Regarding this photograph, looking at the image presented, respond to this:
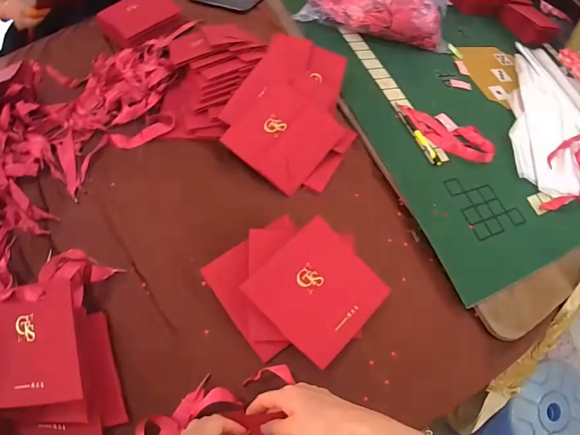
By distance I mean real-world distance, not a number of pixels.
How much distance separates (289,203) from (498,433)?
644 mm

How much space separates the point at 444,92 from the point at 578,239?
0.395 metres

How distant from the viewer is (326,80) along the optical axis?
655 mm

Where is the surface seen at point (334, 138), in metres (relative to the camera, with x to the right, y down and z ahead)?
(0.068, -0.124, 0.620)

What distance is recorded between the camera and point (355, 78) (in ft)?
2.404

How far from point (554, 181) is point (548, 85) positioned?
33.3cm

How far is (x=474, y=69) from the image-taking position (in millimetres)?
811

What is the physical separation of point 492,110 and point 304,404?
0.691m

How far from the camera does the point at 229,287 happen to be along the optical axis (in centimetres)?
48.6

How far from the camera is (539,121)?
2.400 ft

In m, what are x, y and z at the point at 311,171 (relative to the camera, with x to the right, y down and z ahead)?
(0.032, -0.069, 0.605)

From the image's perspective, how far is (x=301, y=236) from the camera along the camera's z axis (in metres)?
0.515

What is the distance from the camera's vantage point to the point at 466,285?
1.734ft

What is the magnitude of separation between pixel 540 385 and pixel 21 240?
1.024 meters

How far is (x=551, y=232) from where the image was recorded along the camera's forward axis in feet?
1.943

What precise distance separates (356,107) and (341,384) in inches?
18.28

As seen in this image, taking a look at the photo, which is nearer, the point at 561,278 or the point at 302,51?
the point at 561,278

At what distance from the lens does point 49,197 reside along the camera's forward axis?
563 millimetres

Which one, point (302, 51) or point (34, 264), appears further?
point (302, 51)

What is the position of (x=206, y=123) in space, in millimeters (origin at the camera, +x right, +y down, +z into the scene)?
(-138, -148, 626)
